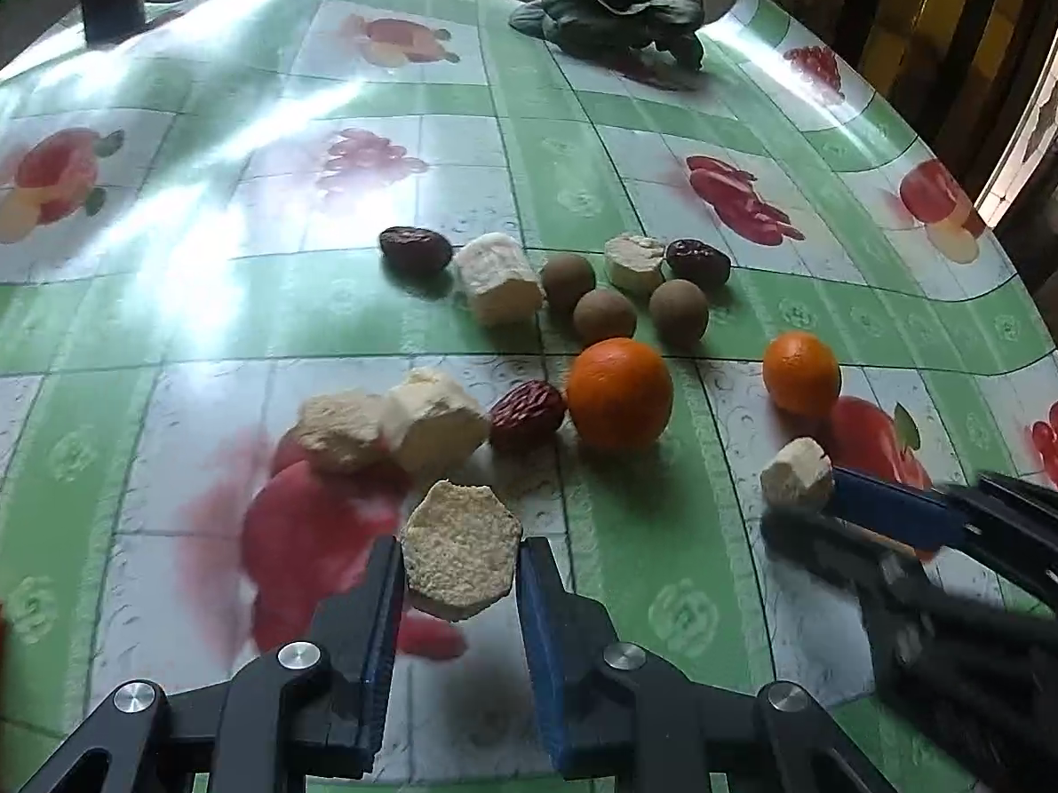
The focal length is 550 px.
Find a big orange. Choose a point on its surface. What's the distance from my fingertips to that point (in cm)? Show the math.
Where the fingertips would meet: at (455, 569), depth ~ 13.1 cm
Big orange: at (619, 384), depth ~ 15.2 cm
Ahead = object depth - fingertip depth = 15.2 - 13.1 = 2.1 cm
Right of the fingertips ~ 4.7 cm
Down from the fingertips ~ -4.7 cm
Total distance = sqrt(ahead**2 + right**2 + down**2) = sqrt(2.1**2 + 4.7**2 + (-4.7)**2) = 7.0 cm
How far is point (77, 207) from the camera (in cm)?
23.0
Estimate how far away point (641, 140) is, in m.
0.298
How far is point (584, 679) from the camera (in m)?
0.077
